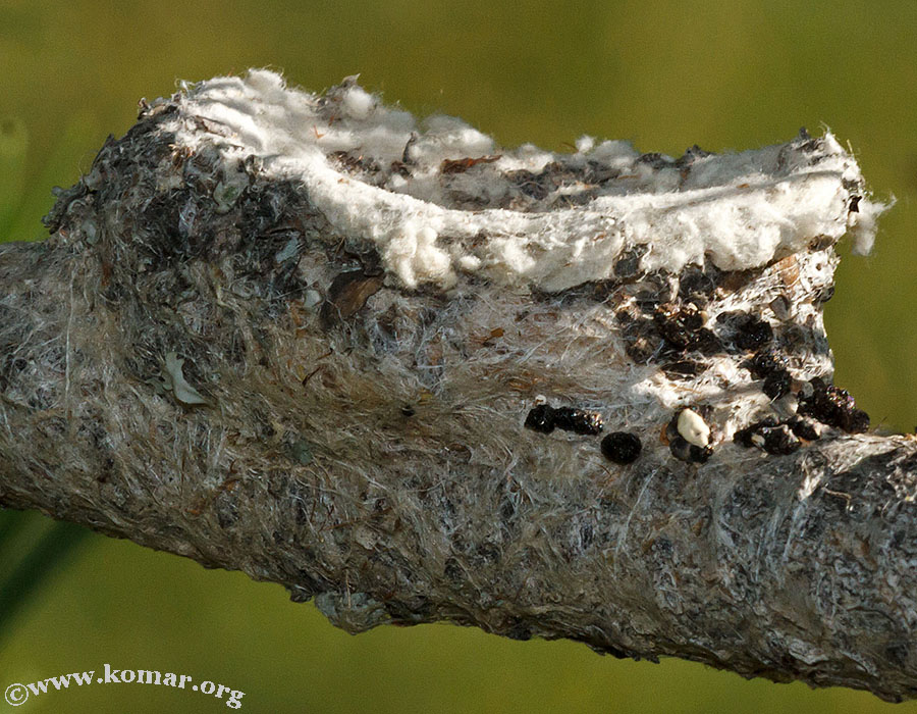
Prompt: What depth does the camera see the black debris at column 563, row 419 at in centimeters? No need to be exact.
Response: 9cm

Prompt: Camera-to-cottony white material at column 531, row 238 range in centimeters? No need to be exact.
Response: 9cm

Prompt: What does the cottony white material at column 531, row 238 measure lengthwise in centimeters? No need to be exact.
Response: 5cm

